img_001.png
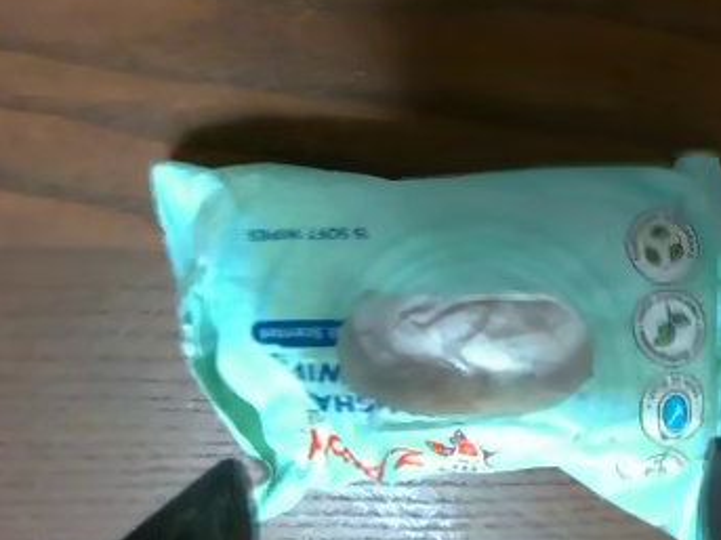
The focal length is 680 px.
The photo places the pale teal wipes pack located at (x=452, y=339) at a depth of 121 mm.
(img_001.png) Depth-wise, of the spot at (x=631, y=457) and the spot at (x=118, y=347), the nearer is the spot at (x=631, y=457).
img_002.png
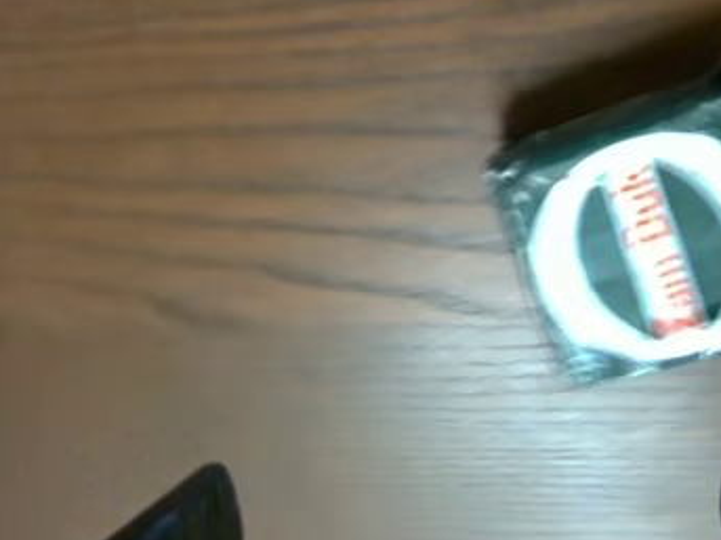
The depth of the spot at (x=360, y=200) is 194 mm.
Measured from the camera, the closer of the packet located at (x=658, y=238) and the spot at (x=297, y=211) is the packet located at (x=658, y=238).
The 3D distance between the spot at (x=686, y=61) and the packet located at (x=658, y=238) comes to 43 mm.
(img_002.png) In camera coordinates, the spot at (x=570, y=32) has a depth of 158 mm.
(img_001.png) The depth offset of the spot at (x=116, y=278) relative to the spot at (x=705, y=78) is 25 mm.
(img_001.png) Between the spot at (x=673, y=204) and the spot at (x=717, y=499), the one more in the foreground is the spot at (x=717, y=499).
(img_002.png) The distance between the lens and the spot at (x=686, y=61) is 151 mm.
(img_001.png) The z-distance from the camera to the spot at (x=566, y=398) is 118 mm.
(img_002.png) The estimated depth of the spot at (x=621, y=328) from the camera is 161 mm.
